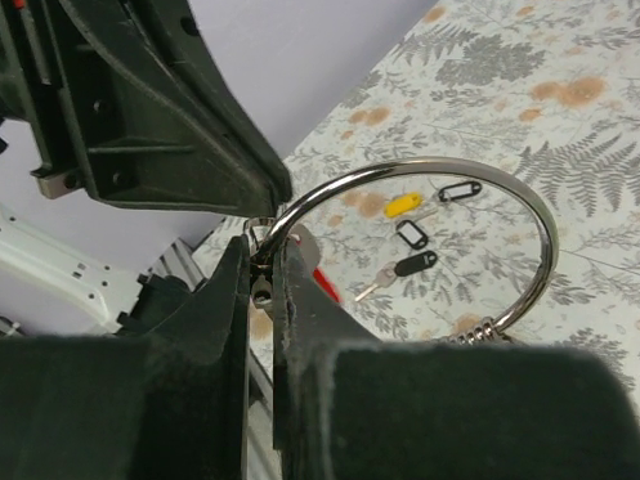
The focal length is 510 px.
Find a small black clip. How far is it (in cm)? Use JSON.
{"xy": [424, 261], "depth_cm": 52.9}
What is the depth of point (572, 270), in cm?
42.8
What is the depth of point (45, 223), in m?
0.80
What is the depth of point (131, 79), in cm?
17.1
